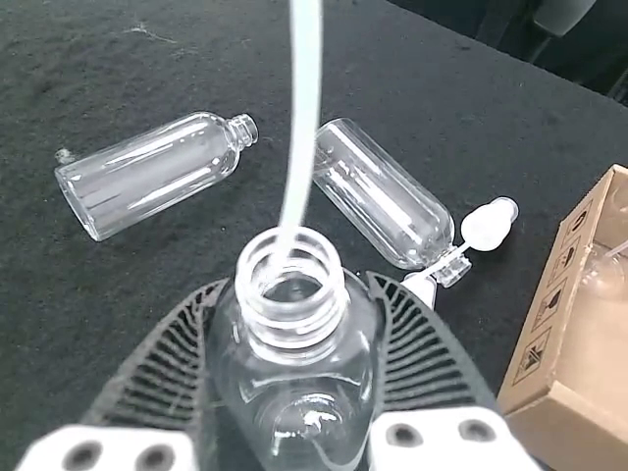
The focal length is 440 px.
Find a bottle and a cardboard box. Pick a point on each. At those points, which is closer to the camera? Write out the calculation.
Bottle: pixel (121, 185), depth ≈ 22.3 cm
Cardboard box: pixel (563, 394), depth ≈ 16.6 cm
Comparison: 16.6 < 22.3
Closer: cardboard box
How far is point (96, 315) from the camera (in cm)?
21.2
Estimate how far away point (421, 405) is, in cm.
9.0
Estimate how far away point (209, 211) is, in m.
0.25
